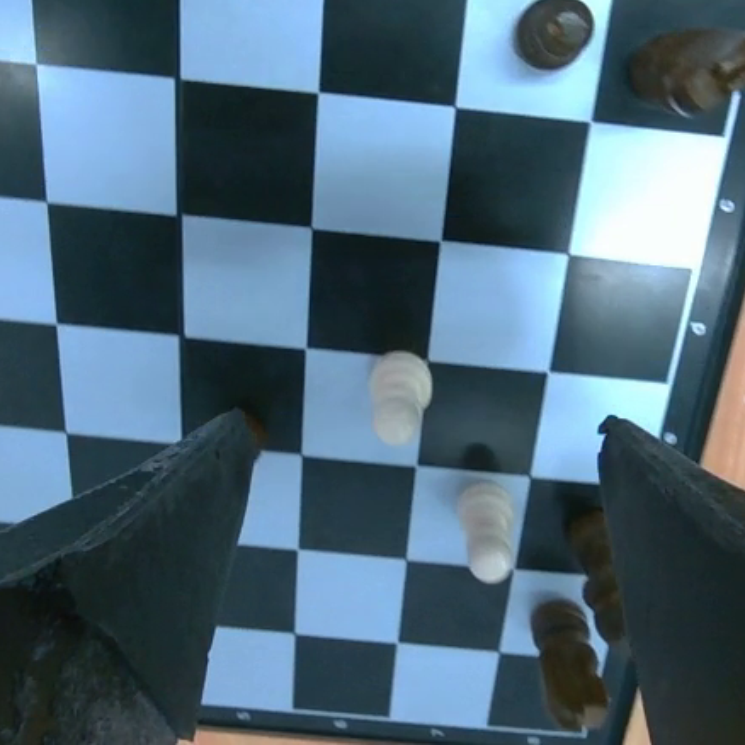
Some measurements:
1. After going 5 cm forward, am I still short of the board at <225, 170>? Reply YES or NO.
YES.
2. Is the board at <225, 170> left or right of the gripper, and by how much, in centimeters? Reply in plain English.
The horizontal offset in the image from the tool tip to the board at <225, 170> is 4.8 cm to the left.
